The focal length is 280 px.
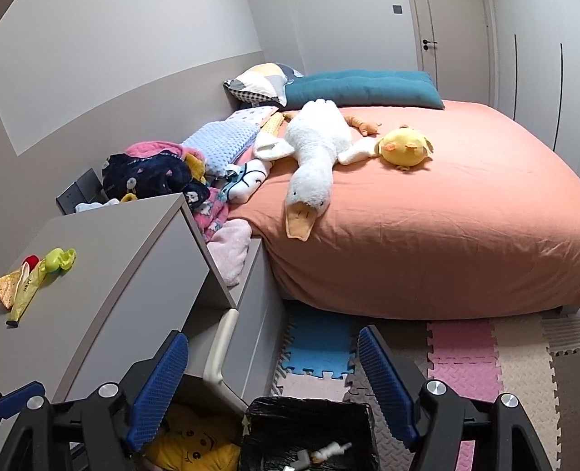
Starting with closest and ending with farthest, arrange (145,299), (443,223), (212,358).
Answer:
(145,299), (212,358), (443,223)

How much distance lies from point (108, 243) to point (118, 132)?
66.9 cm

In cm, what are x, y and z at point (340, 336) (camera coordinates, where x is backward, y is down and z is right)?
(-99.3, 37.7, 19.5)

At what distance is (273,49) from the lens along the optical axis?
2.377m

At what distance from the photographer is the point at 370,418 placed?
0.549 meters

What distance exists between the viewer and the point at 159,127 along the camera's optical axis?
41.36 inches

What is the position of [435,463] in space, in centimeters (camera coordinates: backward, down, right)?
(-4.3, 5.3, 3.7)

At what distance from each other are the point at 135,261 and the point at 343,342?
2.744 feet

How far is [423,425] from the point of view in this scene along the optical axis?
0.196 feet

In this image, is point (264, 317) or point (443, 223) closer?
point (443, 223)

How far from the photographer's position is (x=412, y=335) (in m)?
0.922

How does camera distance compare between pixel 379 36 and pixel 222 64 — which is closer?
pixel 222 64

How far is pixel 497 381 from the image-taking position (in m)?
0.684

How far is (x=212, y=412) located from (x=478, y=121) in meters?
1.966

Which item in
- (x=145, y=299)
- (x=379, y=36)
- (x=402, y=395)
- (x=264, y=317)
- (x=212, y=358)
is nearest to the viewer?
(x=402, y=395)

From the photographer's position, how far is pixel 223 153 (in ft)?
3.133

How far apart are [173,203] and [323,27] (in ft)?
8.922

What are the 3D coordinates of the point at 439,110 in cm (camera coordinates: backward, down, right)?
(-149.6, -82.4, 96.9)

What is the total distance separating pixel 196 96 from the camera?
132.0 centimetres

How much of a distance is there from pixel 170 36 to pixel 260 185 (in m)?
0.989

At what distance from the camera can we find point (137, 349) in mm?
328

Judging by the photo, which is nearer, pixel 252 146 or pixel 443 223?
pixel 443 223

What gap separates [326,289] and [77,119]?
1.001 m
